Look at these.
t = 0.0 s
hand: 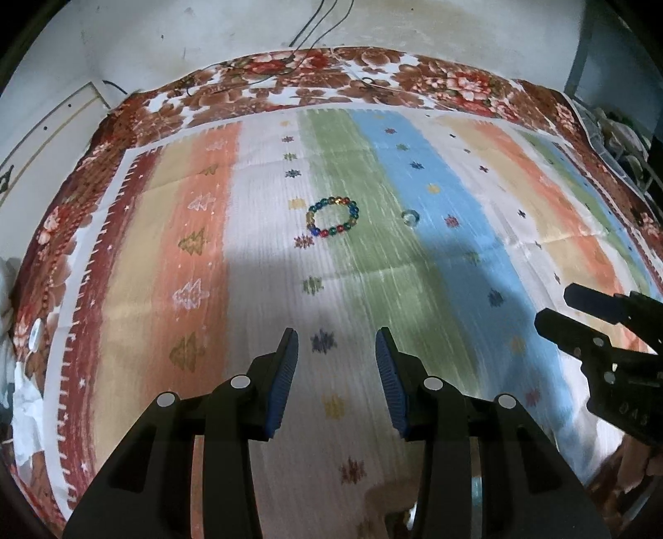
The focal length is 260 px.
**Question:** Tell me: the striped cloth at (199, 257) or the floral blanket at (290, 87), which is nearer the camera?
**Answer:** Of the floral blanket at (290, 87) and the striped cloth at (199, 257), the one nearer the lens is the striped cloth.

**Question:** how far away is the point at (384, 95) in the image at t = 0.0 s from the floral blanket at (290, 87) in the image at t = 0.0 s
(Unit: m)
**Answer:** The distance of the floral blanket at (290, 87) in the image at t = 0.0 s from the point at (384, 95) in the image at t = 0.0 s is about 0.25 meters.

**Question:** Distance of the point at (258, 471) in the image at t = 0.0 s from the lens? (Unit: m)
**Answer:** The distance between the camera and the point at (258, 471) in the image at t = 0.0 s comes out to 0.15 meters.

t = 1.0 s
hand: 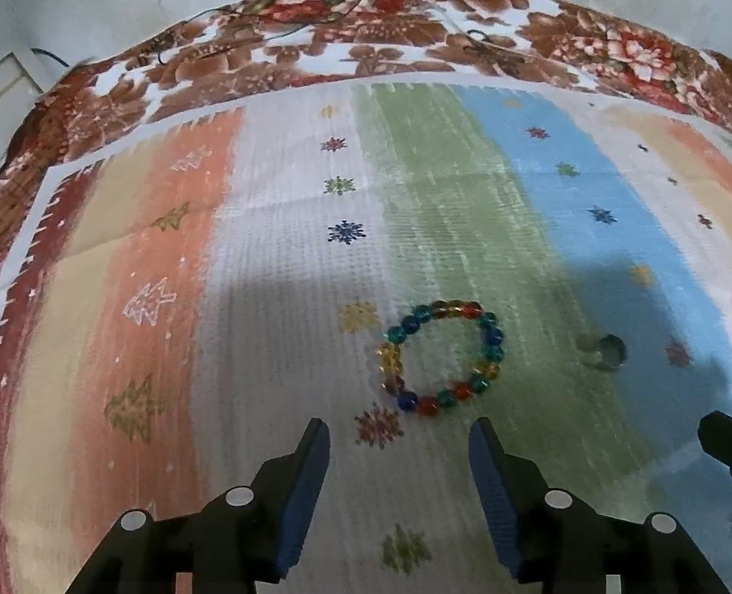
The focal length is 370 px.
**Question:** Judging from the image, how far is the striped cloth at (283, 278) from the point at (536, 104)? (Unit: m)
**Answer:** The real-world distance between the striped cloth at (283, 278) and the point at (536, 104) is approximately 0.34 meters.

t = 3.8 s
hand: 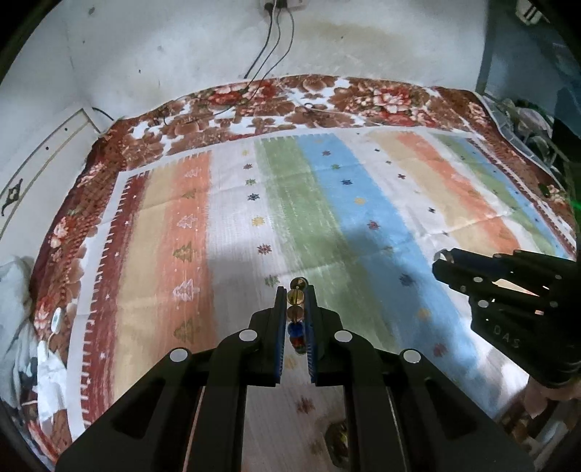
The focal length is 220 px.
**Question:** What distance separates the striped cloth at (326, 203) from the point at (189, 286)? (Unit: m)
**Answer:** The distance separating the striped cloth at (326, 203) and the point at (189, 286) is roughly 0.28 meters.

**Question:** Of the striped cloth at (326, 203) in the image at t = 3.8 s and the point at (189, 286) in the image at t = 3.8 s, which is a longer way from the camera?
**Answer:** Of the pair the striped cloth at (326, 203) in the image at t = 3.8 s and the point at (189, 286) in the image at t = 3.8 s, the one farther out is the striped cloth at (326, 203) in the image at t = 3.8 s.

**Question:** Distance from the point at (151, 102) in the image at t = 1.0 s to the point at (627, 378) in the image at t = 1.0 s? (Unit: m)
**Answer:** Measured point to point, the point at (627, 378) in the image at t = 1.0 s and the point at (151, 102) in the image at t = 1.0 s are 0.62 meters apart.

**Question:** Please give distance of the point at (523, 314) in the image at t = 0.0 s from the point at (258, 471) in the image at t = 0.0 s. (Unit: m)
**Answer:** From the point at (523, 314) in the image at t = 0.0 s to the point at (258, 471) in the image at t = 0.0 s it is 0.31 meters.

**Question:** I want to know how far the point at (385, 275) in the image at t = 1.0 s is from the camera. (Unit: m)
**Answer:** The depth of the point at (385, 275) in the image at t = 1.0 s is 0.21 meters.

